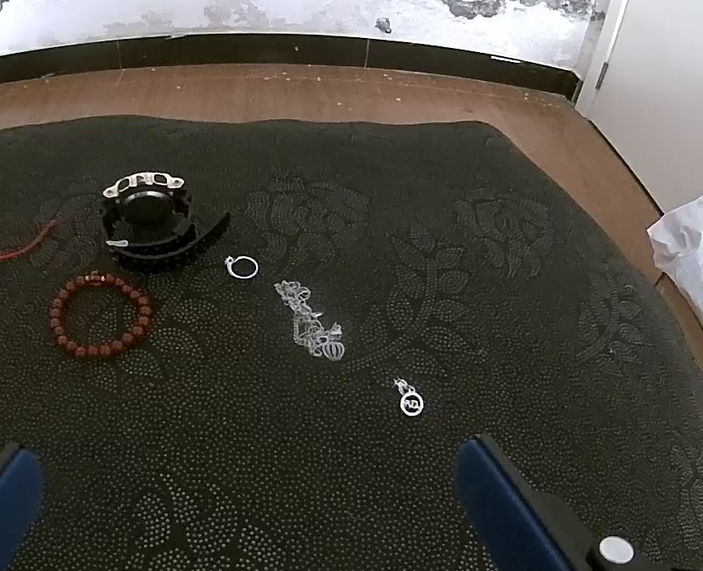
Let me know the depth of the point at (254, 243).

The estimated depth of the point at (254, 243) from the camera is 34.0 cm.

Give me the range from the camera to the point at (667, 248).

Measured from the camera, the point at (667, 248) is 72.7 cm away.

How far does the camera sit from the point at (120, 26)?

The camera depth at the point at (120, 26) is 129.8 cm.

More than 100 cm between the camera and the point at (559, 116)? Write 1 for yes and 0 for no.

1

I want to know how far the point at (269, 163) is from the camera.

From the lens, the point at (269, 163) is about 40.3 cm away.

